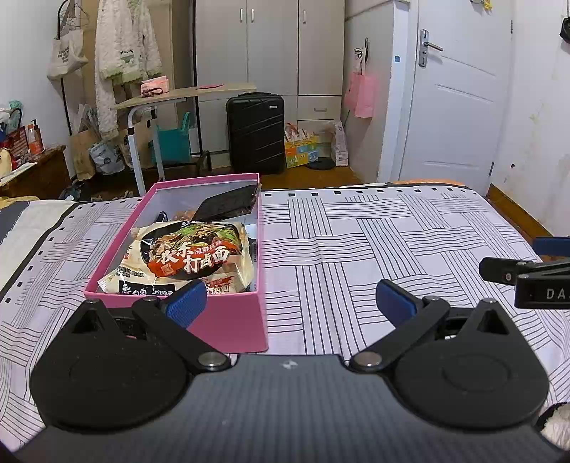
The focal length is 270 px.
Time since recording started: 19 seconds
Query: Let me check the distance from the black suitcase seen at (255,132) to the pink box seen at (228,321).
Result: 58.1 inches
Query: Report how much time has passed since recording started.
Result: 19 seconds
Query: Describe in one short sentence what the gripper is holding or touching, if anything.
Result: The gripper isn't holding anything.
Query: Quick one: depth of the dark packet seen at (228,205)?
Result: 14.9 inches
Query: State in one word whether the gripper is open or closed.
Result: Open
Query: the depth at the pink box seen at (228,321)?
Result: 9.7 inches
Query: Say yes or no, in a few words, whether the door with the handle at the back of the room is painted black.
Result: No, it is white.
